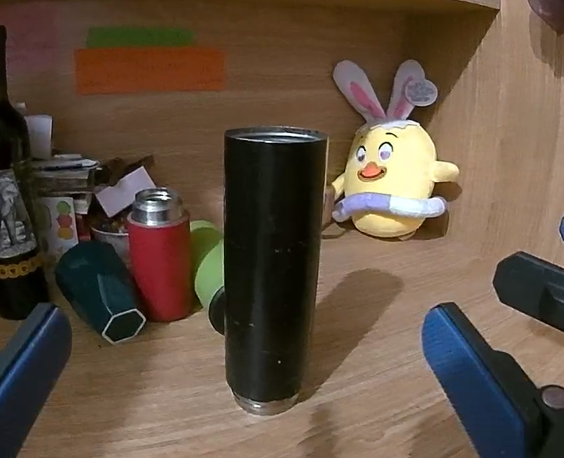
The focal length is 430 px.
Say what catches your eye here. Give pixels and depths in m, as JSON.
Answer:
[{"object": "red flask", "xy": [159, 262], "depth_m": 0.385}, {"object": "tall black cylindrical cup", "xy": [272, 269], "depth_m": 0.254}, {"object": "dark teal cup", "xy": [102, 292], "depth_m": 0.359}]

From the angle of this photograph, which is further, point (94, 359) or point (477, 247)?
point (477, 247)

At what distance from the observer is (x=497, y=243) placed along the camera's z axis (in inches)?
21.73

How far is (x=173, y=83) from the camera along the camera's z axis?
1.792 feet

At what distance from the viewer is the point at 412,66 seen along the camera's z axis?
25.01 inches

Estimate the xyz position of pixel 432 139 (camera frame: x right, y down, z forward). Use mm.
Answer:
(245, -140, 645)

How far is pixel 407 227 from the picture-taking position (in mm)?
597

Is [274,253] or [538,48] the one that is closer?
[274,253]

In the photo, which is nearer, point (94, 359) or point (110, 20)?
point (94, 359)

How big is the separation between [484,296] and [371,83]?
0.392m

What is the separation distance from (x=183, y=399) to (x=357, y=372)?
151mm

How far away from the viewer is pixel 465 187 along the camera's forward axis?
0.595m

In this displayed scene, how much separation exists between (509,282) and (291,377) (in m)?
0.199

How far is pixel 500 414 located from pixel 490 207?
54.9cm

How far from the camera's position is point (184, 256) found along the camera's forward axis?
0.401m

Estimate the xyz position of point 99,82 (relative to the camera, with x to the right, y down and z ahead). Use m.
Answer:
(-0.242, -0.193, 0.503)

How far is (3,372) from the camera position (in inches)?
2.91

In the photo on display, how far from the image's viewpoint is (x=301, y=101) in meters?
0.635
